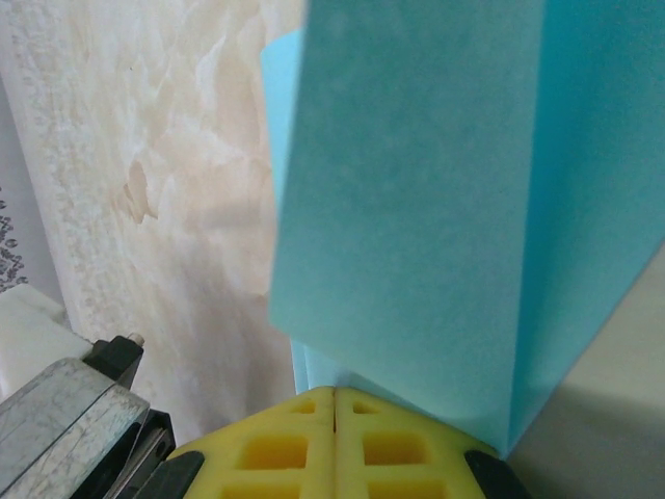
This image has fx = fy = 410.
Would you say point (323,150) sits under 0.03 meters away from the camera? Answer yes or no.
No.
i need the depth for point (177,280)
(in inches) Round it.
I'd say 7 inches.
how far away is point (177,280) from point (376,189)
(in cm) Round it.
That's roughly 12 centimeters.
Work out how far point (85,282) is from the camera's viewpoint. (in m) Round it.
0.38 meters.
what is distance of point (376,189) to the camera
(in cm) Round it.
7 centimeters.
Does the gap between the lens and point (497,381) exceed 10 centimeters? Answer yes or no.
No.
